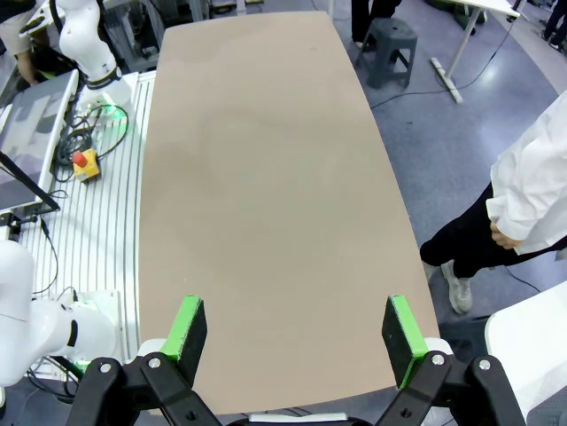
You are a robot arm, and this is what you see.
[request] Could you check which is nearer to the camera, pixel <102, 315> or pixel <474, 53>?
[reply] pixel <102, 315>
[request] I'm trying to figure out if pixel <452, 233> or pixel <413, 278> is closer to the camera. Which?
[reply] pixel <413, 278>
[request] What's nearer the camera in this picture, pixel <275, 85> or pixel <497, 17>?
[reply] pixel <275, 85>
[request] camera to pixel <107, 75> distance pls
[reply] 86.0 cm
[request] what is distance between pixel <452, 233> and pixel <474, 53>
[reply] 229.3 cm
